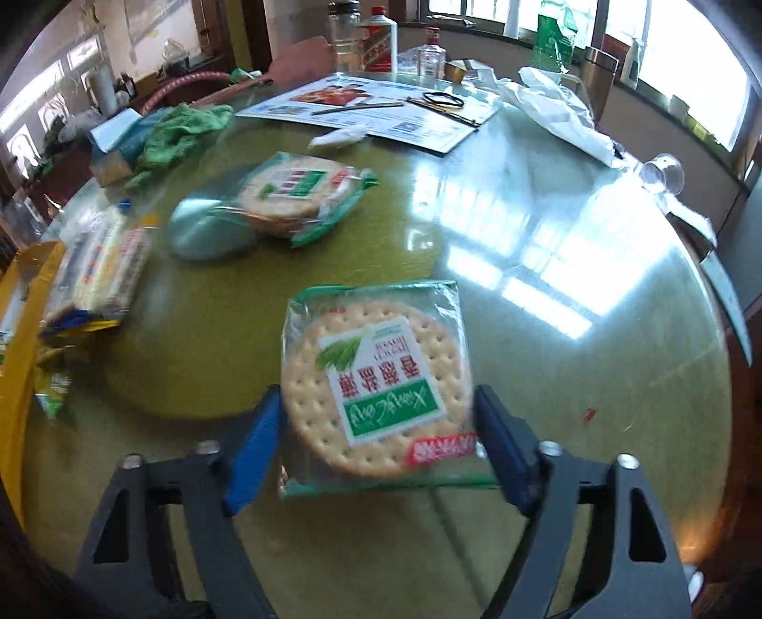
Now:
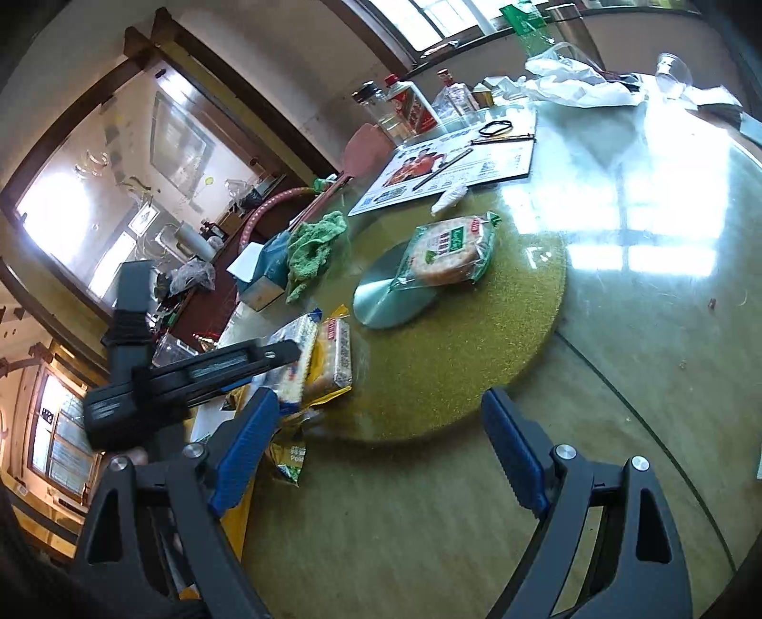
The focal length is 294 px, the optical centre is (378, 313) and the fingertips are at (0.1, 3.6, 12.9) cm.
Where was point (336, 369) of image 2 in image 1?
[110, 292]
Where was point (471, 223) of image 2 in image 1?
[336, 172]
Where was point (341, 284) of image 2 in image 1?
[183, 186]
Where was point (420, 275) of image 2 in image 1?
[245, 210]
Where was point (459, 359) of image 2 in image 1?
[247, 334]
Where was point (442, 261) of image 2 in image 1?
[275, 202]
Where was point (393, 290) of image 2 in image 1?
[213, 215]
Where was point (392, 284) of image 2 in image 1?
[215, 207]
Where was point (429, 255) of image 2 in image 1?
[266, 189]
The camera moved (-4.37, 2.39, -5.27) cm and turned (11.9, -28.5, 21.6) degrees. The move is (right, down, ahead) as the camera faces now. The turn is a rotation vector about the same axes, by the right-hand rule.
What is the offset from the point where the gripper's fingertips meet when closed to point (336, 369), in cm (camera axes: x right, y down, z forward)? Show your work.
Same point in image 1: (110, 292)
Lens distortion: too large to triangulate
Estimated depth ≈ 24.2 cm
Right of the camera = (x − centre x) × depth ÷ focal length = (336 − 378) × 24.2 ÷ 294 = -3.5 cm
Down from the camera = (y − centre y) × depth ÷ focal length = (369 − 313) × 24.2 ÷ 294 = 4.6 cm
Offset = (right, down, depth) − fingertips = (-3.5, 4.6, 24.2) − (0.1, 3.6, 12.9) = (-3.6, 1.0, 11.3) cm
Between the fingers? no
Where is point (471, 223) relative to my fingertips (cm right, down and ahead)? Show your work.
Same point in image 1: (336, 172)
Lens distortion: too large to triangulate
Estimated depth ≈ 24.7 cm
Right of the camera ≈ 8.4 cm
Down from the camera ≈ -8.2 cm
Offset = (right, down, depth) − fingertips = (8.4, -8.2, 24.7) − (0.1, 3.6, 12.9) = (8.3, -11.8, 11.8) cm
Between the fingers? no
